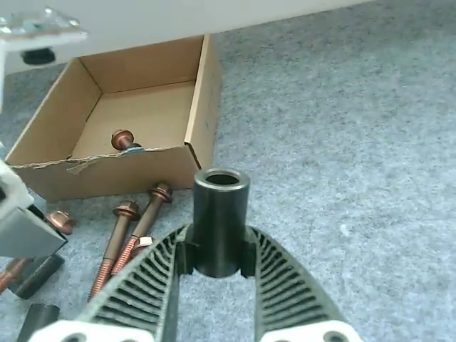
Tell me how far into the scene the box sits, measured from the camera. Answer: 13.2 inches
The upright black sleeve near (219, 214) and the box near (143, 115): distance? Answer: 10.3 inches
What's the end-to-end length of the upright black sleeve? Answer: 1.5 inches
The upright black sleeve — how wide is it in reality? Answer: 0.7 inches
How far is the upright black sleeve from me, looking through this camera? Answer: 3.9 inches
